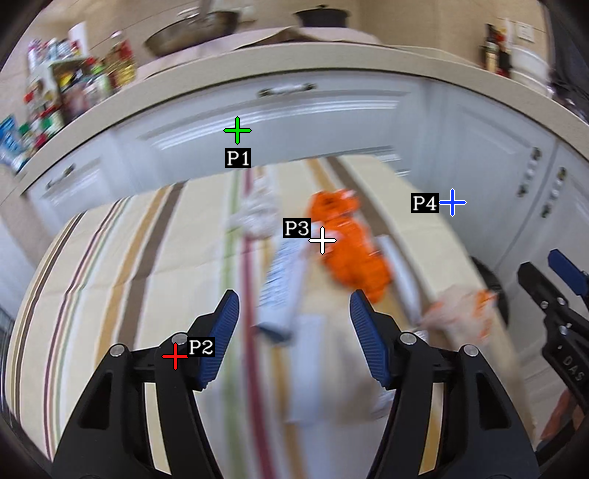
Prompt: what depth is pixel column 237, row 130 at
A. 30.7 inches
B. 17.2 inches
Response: B.

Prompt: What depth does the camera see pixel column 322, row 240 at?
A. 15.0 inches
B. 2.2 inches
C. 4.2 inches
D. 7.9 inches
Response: D.

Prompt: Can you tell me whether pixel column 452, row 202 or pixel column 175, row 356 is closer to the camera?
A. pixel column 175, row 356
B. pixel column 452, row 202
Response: A.

